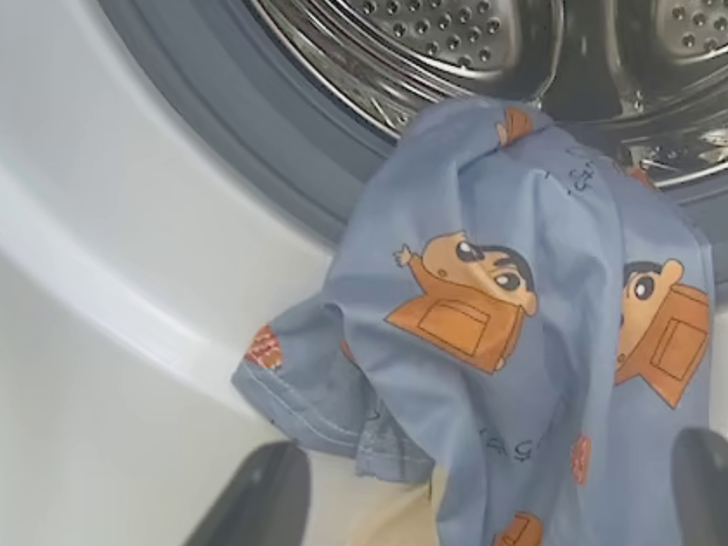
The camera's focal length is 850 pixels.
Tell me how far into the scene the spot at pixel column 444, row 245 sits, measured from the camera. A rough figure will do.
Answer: 280mm
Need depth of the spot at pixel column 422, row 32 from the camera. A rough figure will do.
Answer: 647mm
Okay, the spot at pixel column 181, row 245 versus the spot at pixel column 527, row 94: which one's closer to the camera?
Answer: The spot at pixel column 181, row 245
